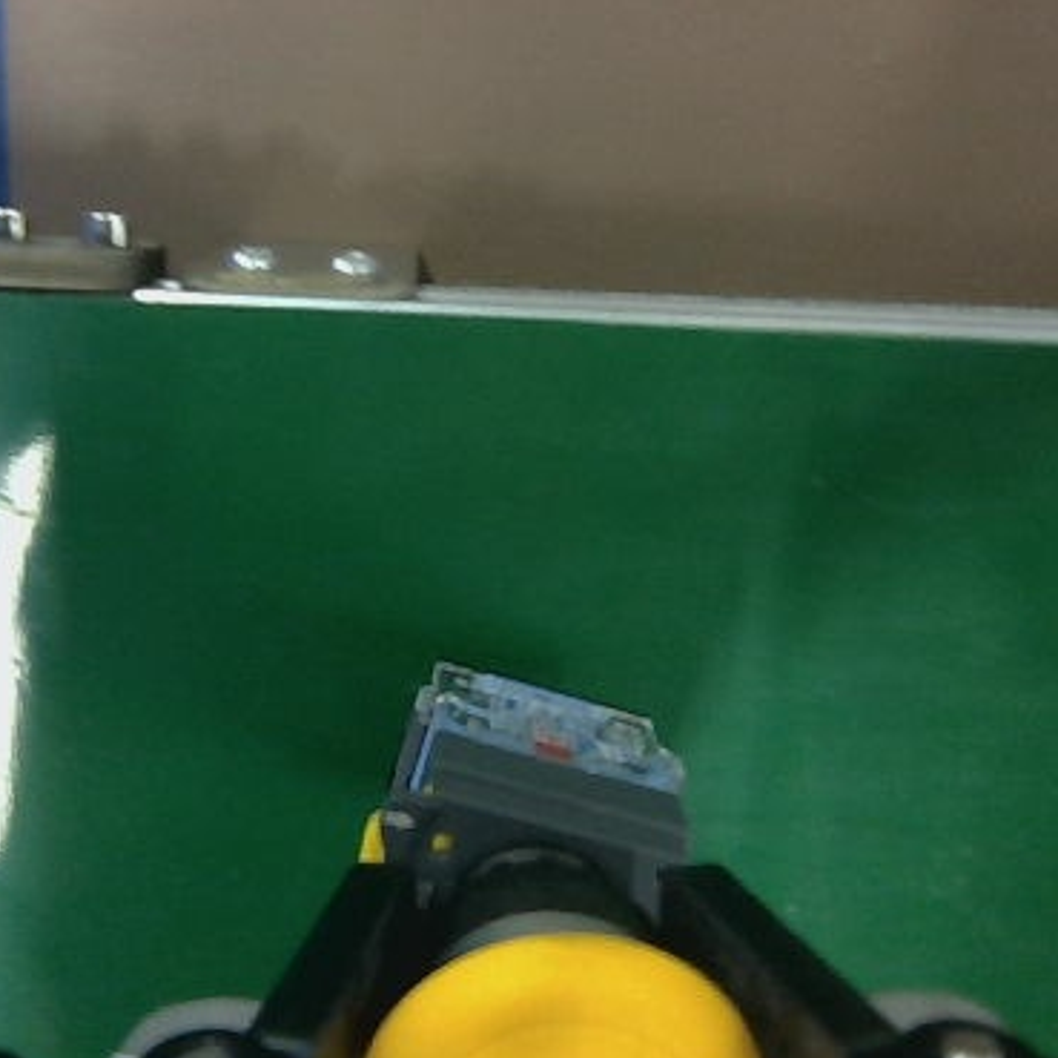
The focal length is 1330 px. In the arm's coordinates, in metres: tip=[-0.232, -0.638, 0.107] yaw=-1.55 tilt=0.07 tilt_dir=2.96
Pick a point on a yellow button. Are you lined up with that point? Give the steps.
Yellow button: pixel (557, 1036)
Spot straight below the gripper: (516, 776)
Gap right in the image ≈ -0.001 m
Gap up in the image ≈ 0.016 m (measured parallel to the ground, though from here the point appears below the landing spot)
Image right, in the arm's axes = (cos(yaw), sin(yaw)) = (cos(-1.55), sin(-1.55)) = (0.021, -1.000)
Image up, in the arm's axes = (-sin(yaw), cos(yaw)) = (1.000, 0.021)
Move = gap right · image right + gap up · image up = -0.001 · (0.021, -1.000) + 0.016 · (1.000, 0.021) = (0.016, 0.001) m
Target = tip + move = (-0.232, -0.638) + (0.016, 0.001) = (-0.216, -0.637) m
Length of the move = √(0.016² + 0.001²) = 0.016 m
Lined up (within 0.02 m)? 0.016 < 0.02, so yes
